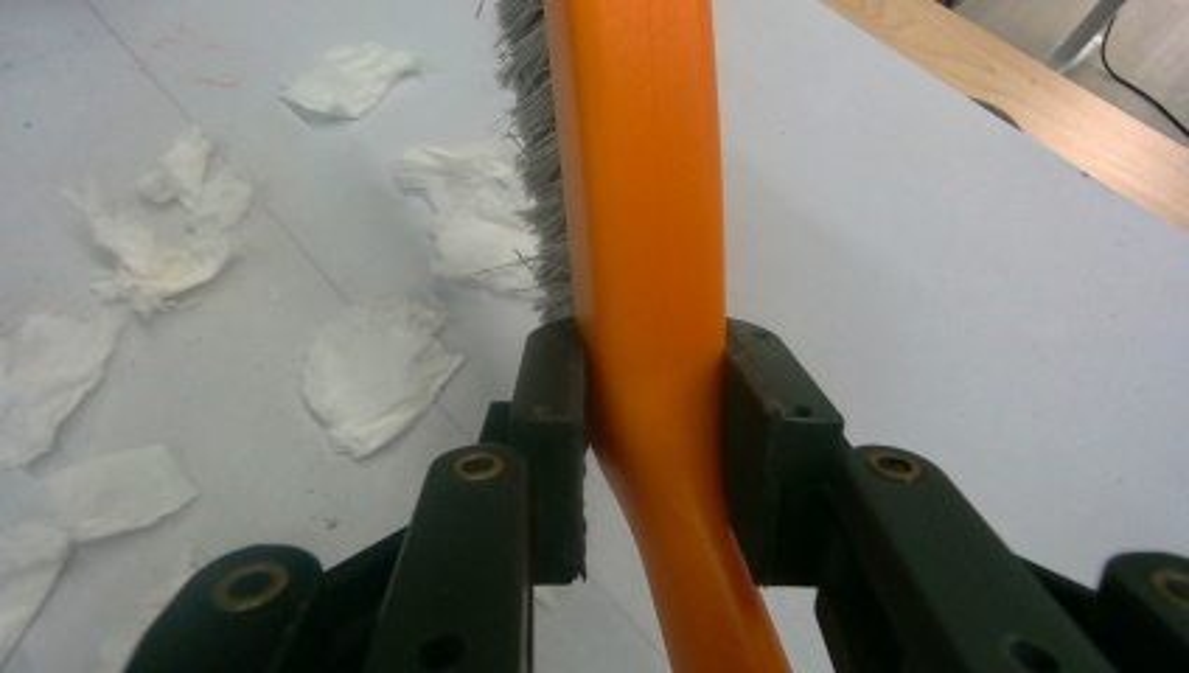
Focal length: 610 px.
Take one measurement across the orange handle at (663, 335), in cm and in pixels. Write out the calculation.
True size ≈ 2.1 cm
Edges: (585, 344), (724, 328)
Apparent size = √((724 - 585)² + (344 - 328)²) = 140 px
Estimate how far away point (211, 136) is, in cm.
25.1
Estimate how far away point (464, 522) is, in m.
0.06
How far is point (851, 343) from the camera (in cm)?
23.2
